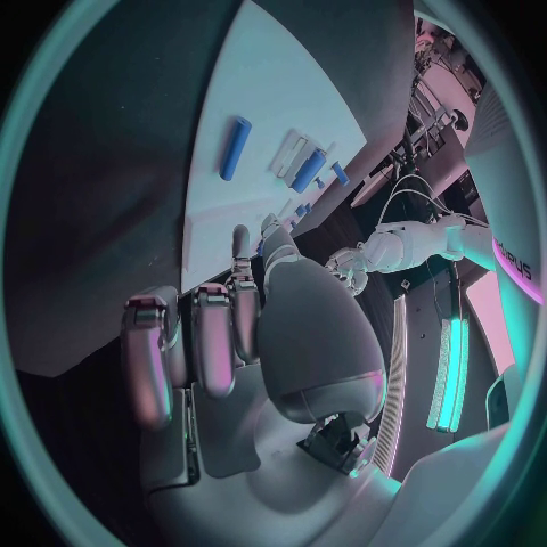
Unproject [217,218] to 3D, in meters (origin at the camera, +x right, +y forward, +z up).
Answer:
(-0.072, 0.201, 0.061)

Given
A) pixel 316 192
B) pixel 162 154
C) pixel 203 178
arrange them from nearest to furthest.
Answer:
1. pixel 162 154
2. pixel 203 178
3. pixel 316 192

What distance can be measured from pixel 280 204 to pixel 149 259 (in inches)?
9.46

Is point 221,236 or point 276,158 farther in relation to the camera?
point 221,236

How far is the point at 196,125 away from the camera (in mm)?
91

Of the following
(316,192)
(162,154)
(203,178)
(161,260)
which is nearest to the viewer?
(162,154)

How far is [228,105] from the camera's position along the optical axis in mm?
90

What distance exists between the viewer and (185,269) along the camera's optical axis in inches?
9.82

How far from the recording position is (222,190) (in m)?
0.168

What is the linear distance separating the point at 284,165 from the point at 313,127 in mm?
60

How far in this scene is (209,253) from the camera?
265 millimetres

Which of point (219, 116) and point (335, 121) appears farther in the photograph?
point (335, 121)

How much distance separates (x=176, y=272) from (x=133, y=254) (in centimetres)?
10.3

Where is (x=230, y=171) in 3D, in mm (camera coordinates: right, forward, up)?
(-36, 130, 77)

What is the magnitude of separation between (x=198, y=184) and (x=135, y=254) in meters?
0.104

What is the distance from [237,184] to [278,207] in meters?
0.139

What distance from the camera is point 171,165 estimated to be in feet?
0.337

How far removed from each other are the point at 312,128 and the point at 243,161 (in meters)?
0.103

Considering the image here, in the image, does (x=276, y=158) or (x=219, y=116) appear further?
(x=276, y=158)

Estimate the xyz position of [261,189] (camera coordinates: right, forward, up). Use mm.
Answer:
(-11, 215, 99)

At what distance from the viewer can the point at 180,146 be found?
95mm

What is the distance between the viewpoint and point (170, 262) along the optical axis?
0.686 ft

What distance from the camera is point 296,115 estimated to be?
0.442 ft
